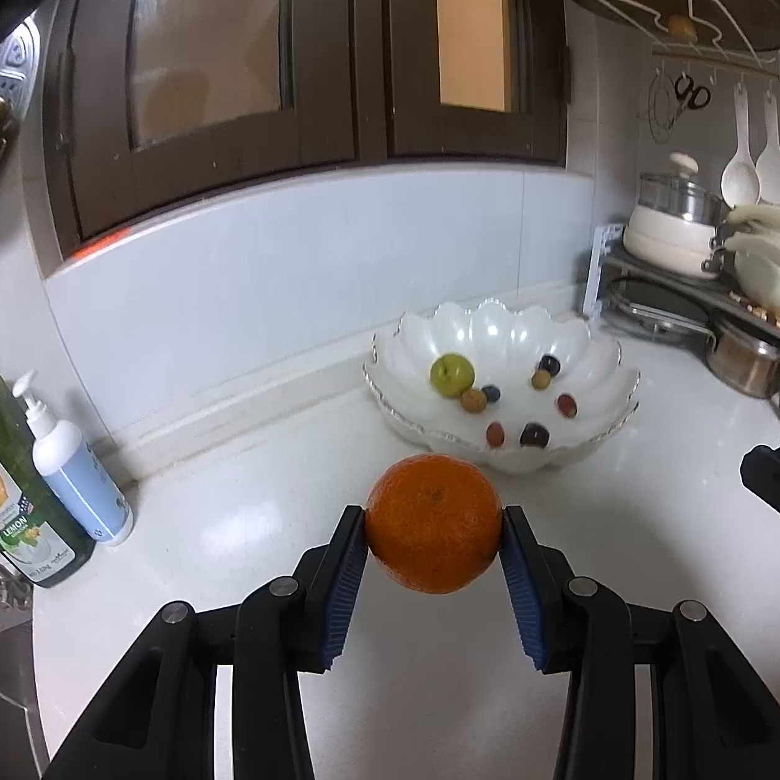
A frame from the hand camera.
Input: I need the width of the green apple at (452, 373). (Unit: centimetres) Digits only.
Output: 4.6
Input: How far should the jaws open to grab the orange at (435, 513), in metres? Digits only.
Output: 0.040
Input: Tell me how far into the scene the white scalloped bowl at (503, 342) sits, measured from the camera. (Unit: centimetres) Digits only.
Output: 47.9
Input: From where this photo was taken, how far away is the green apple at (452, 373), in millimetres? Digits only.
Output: 399
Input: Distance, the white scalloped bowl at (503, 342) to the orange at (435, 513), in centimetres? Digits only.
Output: 40.6
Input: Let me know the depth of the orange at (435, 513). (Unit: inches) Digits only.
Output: 4.1
